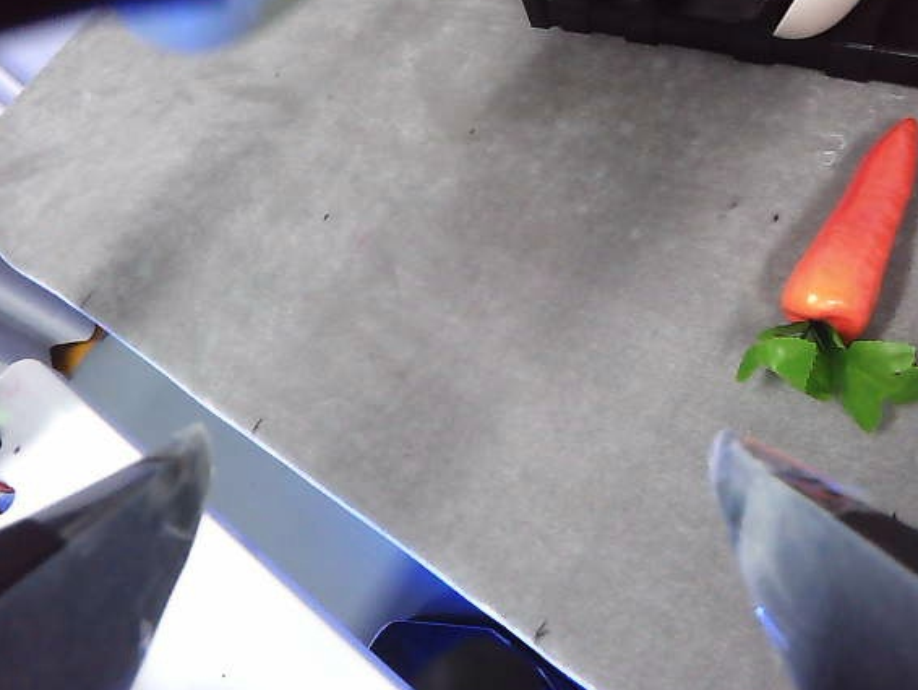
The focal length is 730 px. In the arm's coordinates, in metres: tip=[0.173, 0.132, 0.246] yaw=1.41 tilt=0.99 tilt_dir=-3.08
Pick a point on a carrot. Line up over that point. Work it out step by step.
Carrot: pixel (834, 284)
Where the gripper would land: (634, 654)
Offset right in the image: about 0.113 m
Offset up in the image: about 0.141 m
Image right, in the arm's axes = (cos(yaw), sin(yaw)) = (cos(1.41), sin(1.41)) = (0.160, 0.987)
Image up, in the arm's axes = (-sin(yaw), cos(yaw)) = (-0.987, 0.160)
Move = offset right * image right + offset up * image up = 0.113 * (0.160, 0.987) + 0.141 * (-0.987, 0.160) = (-0.121, 0.134) m
New position = tip + move = (0.173, 0.132) + (-0.121, 0.134) = (0.052, 0.266) m
Length of the move = sqrt((-0.121)^2 + 0.134^2) = 0.181 m
Lined up already (within 0.02 m)? 0.181 >= 0.02, so no
